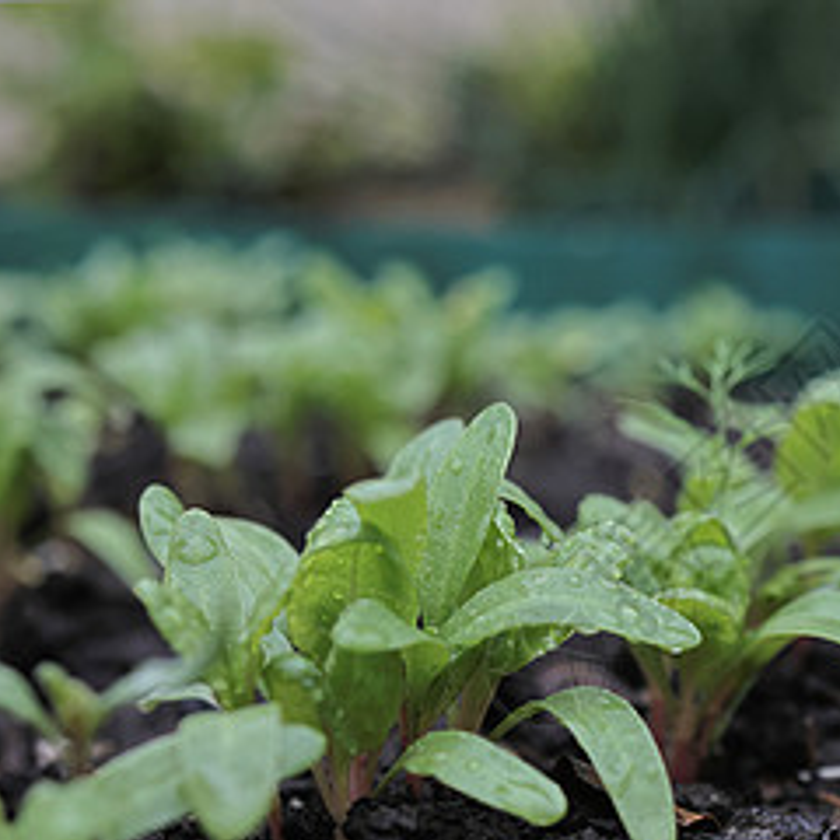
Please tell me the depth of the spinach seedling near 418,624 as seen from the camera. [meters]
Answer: Approximately 0.394 meters.
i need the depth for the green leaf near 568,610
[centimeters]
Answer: It's 35.8 centimeters away.
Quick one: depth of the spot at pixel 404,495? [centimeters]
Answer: 35.8 centimeters or so.
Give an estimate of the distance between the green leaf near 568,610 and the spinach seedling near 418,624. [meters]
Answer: The distance is about 0.047 meters.
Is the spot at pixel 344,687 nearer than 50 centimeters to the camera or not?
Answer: Yes.
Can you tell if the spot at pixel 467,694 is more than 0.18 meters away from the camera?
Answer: Yes.
